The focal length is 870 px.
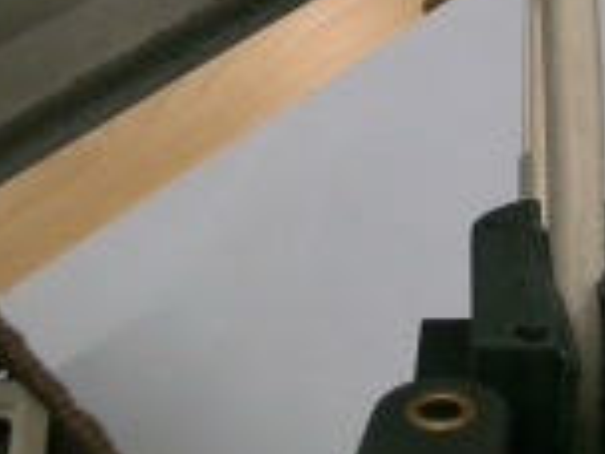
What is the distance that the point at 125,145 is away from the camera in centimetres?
55.8

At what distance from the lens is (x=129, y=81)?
159.1cm

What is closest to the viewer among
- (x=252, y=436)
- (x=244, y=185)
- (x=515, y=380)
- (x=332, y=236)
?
(x=515, y=380)

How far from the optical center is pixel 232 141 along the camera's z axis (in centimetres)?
51.4

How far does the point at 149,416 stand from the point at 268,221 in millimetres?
119

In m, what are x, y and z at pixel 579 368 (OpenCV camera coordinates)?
(0.028, 0.014, 0.085)

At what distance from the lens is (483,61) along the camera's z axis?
0.53 metres

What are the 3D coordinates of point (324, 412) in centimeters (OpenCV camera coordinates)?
(1.1, 8.2, 38.8)

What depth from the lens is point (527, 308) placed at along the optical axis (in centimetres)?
8.2

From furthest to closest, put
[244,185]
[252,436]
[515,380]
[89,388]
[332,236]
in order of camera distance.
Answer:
[244,185]
[332,236]
[89,388]
[252,436]
[515,380]

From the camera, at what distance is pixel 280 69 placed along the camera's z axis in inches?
23.01

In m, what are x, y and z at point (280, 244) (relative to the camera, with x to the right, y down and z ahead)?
(-0.009, 0.009, 0.457)

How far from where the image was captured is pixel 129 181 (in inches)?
21.08

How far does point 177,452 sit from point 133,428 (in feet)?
0.08

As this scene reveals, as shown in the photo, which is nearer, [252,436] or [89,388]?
[252,436]

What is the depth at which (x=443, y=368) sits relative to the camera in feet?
0.29

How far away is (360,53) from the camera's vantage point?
58.6 centimetres

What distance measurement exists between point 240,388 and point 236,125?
203 mm

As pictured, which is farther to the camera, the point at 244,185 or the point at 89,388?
the point at 244,185

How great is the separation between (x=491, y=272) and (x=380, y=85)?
0.45 metres

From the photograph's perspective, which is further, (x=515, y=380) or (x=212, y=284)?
(x=212, y=284)

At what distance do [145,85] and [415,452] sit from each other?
5.117 ft

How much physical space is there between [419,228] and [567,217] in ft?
1.20
